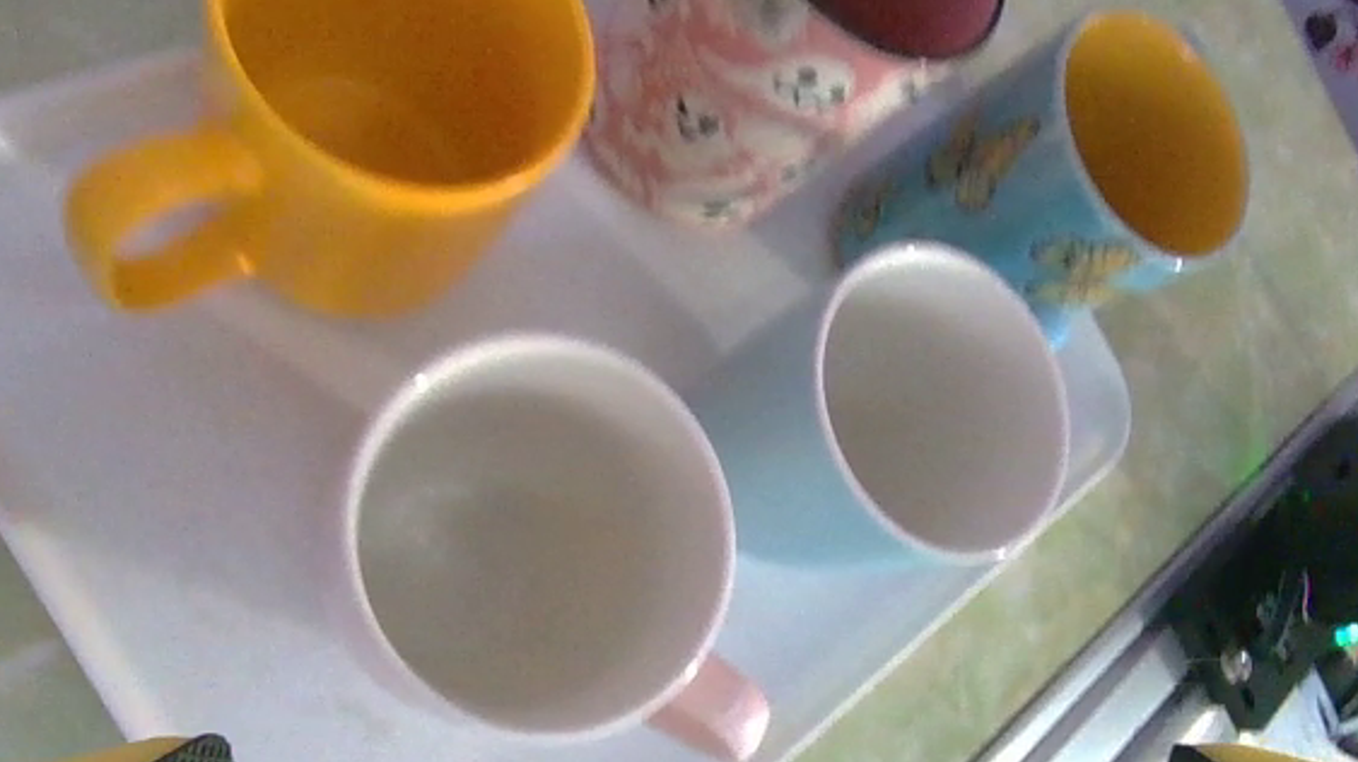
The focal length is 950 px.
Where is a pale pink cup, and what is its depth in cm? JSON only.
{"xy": [541, 534], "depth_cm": 27.2}
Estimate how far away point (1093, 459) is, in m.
0.400
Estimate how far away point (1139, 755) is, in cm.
39.3
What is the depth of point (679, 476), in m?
0.211
